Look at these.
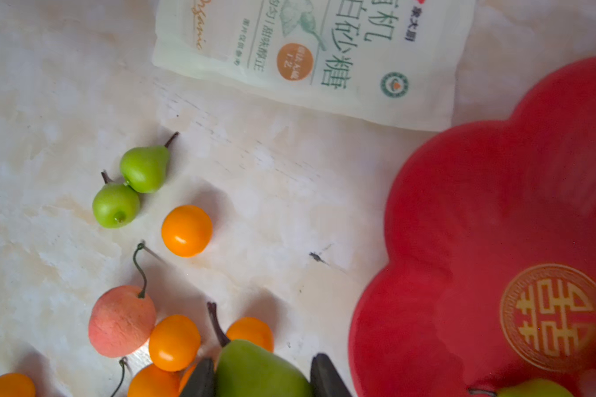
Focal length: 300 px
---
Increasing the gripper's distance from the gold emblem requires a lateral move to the left.
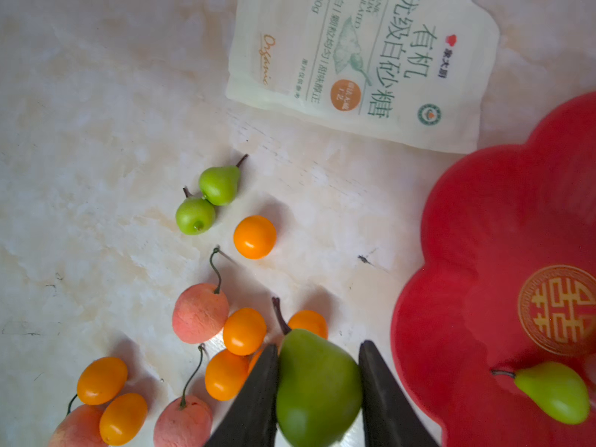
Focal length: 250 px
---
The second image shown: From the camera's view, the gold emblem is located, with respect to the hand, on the right.
